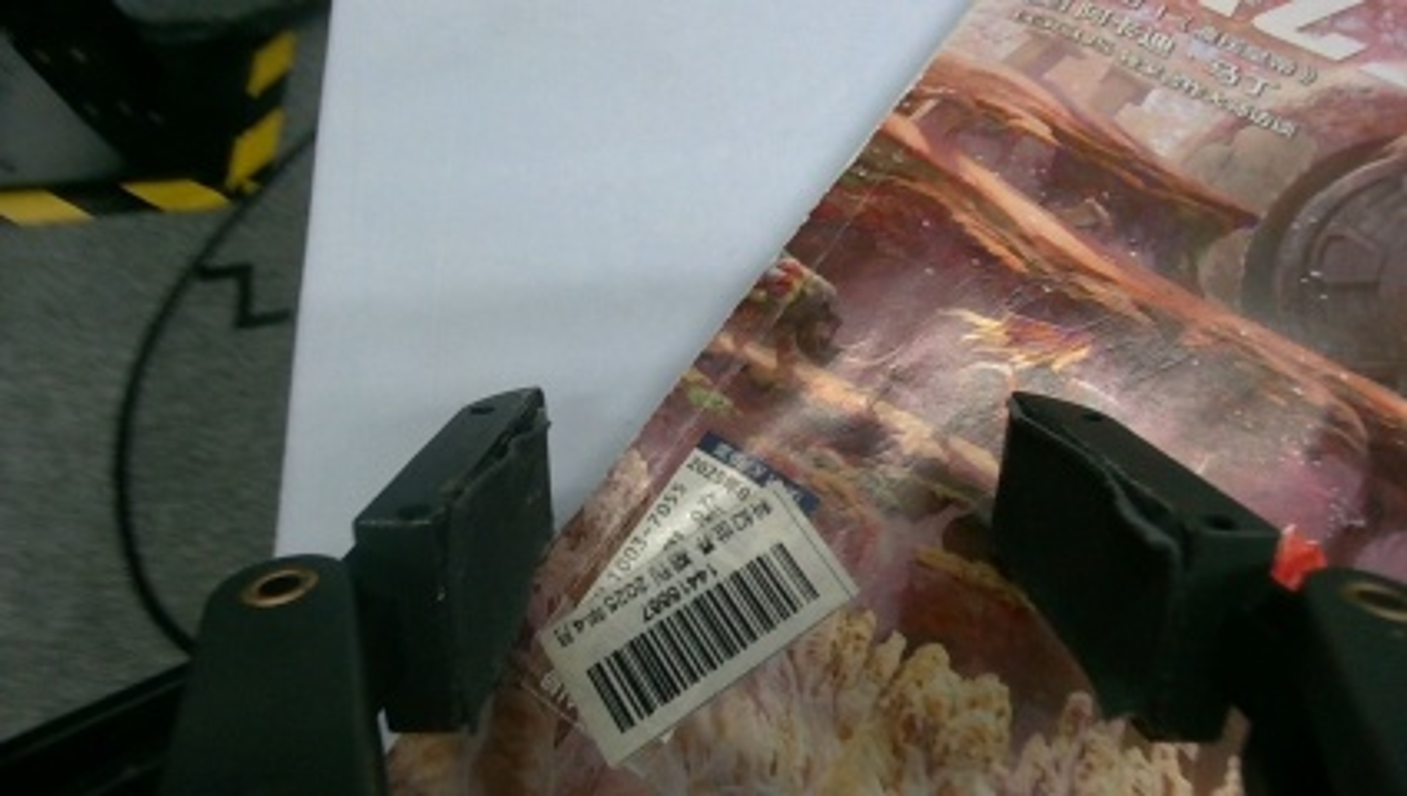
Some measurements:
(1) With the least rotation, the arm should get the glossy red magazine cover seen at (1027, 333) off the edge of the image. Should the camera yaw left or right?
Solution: left
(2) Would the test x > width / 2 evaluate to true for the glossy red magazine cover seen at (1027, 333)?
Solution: yes
